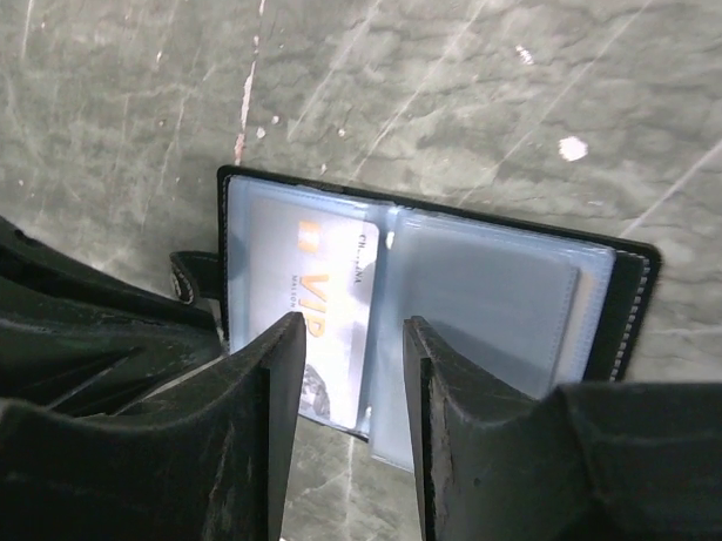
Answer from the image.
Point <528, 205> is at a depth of 14.0 cm.
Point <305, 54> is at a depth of 16.1 cm.
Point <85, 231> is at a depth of 24.8 cm.
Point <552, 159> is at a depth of 13.4 cm.
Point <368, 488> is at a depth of 20.4 cm.
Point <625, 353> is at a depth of 13.5 cm.
